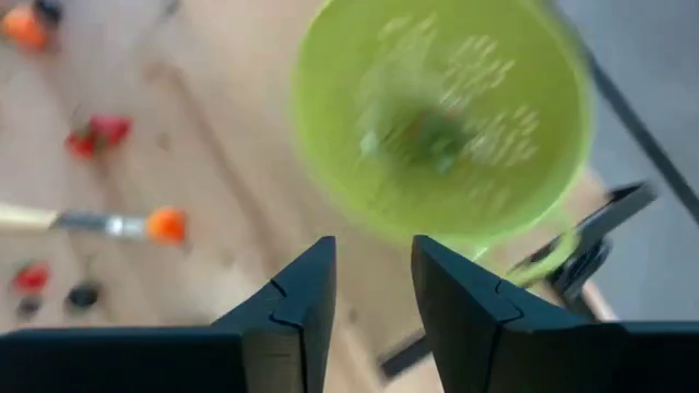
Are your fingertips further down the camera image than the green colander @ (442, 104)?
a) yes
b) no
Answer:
a
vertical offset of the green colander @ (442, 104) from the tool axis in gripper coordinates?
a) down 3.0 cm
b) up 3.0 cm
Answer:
b
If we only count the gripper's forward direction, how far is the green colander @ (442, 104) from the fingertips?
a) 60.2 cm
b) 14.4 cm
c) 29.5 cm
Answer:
b
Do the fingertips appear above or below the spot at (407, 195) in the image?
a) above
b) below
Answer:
b
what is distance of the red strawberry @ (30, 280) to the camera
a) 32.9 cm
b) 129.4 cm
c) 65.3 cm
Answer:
a
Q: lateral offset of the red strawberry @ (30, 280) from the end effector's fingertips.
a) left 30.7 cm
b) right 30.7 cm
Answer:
a
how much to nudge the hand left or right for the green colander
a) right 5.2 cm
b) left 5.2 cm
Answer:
a
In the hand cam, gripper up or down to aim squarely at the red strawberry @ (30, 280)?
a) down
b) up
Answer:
a
